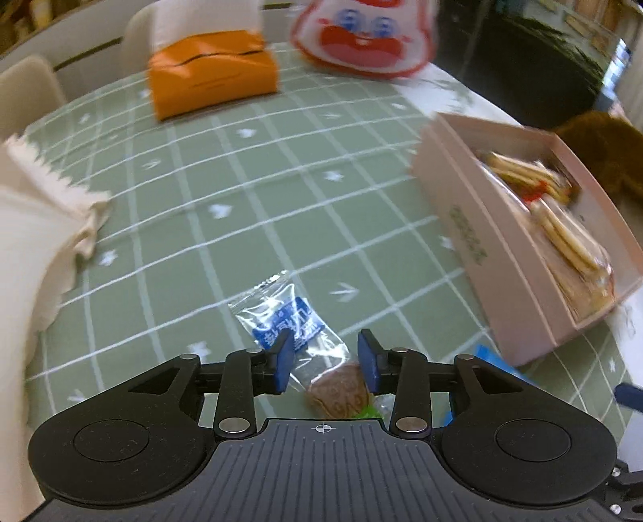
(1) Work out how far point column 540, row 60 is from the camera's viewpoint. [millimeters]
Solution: 1159 mm
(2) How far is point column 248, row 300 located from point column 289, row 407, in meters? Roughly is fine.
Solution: 0.07 m
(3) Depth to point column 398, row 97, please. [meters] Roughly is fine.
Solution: 0.36 m
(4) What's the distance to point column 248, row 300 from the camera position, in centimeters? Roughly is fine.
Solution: 19 cm
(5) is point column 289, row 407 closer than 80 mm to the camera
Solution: no
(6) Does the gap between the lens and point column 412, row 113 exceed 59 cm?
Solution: no
